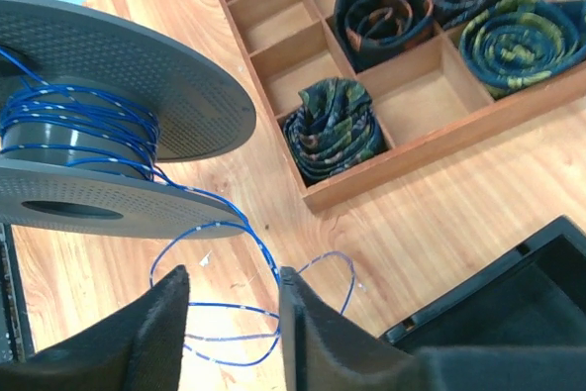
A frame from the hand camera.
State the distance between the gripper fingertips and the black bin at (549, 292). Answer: 303 millimeters
